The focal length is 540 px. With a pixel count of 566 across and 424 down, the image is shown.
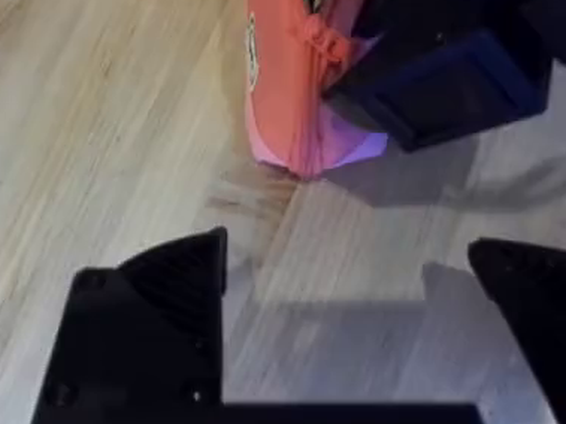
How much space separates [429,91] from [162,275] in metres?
0.111

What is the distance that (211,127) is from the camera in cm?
33.6

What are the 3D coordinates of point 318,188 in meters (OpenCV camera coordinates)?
(0.020, -0.013, 0.322)

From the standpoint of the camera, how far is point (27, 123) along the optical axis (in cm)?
34.7

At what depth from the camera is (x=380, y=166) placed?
32.3 centimetres

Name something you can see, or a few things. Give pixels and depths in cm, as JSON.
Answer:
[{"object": "bag", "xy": [285, 76], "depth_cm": 26.8}]

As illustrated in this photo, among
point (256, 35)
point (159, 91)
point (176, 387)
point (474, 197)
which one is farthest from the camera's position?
point (159, 91)

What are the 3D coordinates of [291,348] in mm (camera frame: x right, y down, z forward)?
(4, 75, 301)

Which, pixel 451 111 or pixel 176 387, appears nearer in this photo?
pixel 176 387

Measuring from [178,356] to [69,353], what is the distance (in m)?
0.029

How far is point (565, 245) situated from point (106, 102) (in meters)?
0.281

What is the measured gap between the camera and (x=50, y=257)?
32.3 centimetres

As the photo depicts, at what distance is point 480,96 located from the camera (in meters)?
0.189

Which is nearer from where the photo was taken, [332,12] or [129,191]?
[332,12]

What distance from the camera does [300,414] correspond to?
107 mm

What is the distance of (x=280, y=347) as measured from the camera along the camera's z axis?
30.2 cm

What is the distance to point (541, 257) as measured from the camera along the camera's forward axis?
19.5cm

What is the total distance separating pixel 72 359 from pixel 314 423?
67 mm
